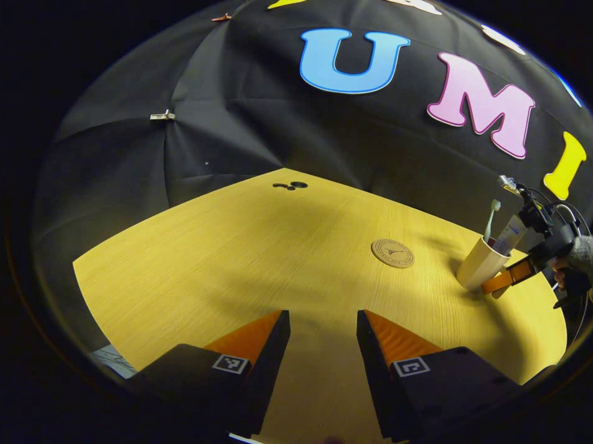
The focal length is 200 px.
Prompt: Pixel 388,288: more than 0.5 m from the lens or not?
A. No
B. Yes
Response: A

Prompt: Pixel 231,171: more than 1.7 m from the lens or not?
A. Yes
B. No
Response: B

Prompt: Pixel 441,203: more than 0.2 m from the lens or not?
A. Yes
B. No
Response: A

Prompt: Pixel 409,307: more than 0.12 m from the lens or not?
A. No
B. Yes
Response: B

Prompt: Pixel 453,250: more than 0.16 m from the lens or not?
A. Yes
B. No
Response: A

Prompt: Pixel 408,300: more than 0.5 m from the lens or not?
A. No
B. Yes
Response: A

